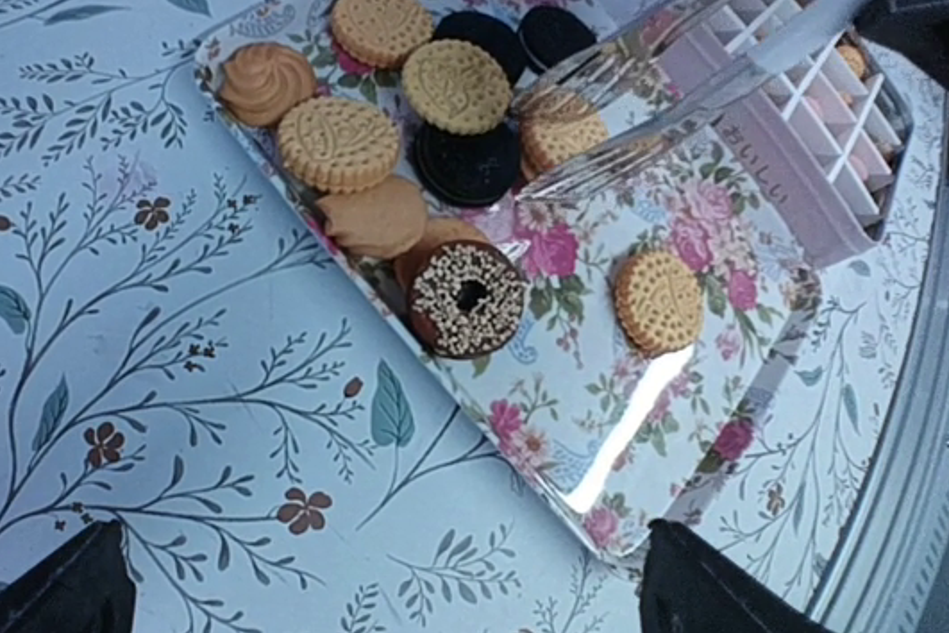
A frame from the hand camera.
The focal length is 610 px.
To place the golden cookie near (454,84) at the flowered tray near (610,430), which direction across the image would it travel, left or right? right
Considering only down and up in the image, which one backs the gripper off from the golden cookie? down
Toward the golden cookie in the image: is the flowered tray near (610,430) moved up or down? up
